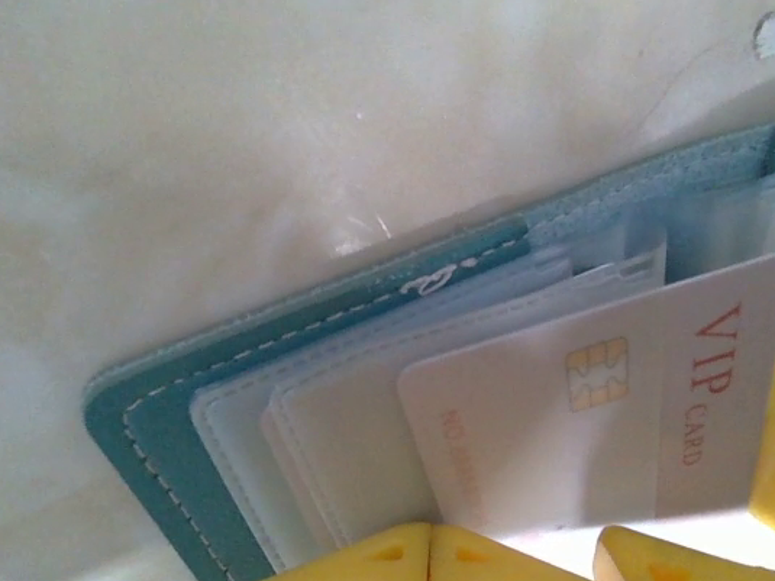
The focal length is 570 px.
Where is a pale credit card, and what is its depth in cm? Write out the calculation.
Location: (616, 412)
Endpoints: (429, 478), (771, 375)
Apparent size = √((771 − 429)² + (478 − 375)²) = 357 px
Physical size ≈ 5.5 cm
Distance = focal length × physical size / apparent size = 570 × 5.5 / 357 = 8.8 cm
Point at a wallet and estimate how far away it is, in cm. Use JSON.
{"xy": [262, 436], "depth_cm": 7.2}
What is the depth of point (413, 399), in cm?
7.6
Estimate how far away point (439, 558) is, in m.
0.077
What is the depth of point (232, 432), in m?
0.071
